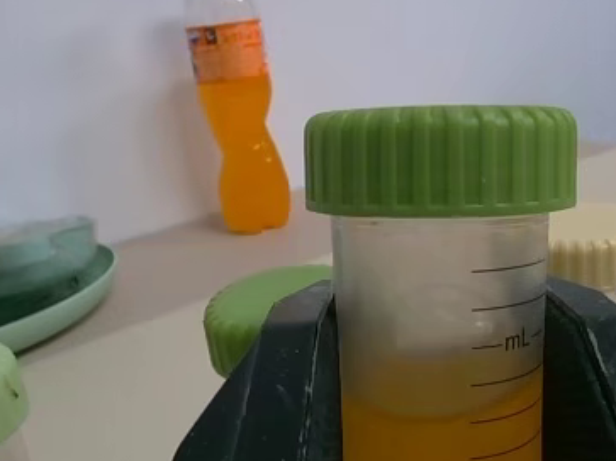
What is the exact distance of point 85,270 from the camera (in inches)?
19.39

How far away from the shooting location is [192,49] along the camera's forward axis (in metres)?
0.563

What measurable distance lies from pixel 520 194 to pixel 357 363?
0.032 meters

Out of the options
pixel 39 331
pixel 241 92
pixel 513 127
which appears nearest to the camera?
pixel 513 127

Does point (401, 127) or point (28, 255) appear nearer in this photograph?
point (401, 127)

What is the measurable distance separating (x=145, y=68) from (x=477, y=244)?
576mm

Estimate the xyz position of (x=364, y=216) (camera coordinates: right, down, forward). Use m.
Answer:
(0.007, -0.002, 0.080)

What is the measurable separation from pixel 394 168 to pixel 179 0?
0.589m

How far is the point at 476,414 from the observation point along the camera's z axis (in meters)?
0.083

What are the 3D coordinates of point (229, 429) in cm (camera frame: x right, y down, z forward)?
(-0.8, 2.0, 6.8)

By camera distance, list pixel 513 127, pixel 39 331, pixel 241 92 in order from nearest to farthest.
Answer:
pixel 513 127 → pixel 39 331 → pixel 241 92

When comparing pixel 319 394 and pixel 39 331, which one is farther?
pixel 39 331

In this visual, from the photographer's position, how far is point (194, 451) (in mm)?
67

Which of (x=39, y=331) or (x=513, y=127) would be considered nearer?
(x=513, y=127)

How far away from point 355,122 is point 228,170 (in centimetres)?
52.2

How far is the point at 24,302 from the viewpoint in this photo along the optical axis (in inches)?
17.42

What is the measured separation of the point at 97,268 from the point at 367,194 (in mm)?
454

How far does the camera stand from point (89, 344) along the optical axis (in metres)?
0.428

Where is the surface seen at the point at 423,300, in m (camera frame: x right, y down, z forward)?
(0.014, 0.009, 0.082)

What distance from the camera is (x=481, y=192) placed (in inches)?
2.94

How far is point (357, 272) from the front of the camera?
0.286 ft

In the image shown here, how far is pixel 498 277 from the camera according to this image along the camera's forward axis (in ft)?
0.265

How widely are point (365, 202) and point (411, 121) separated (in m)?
0.011
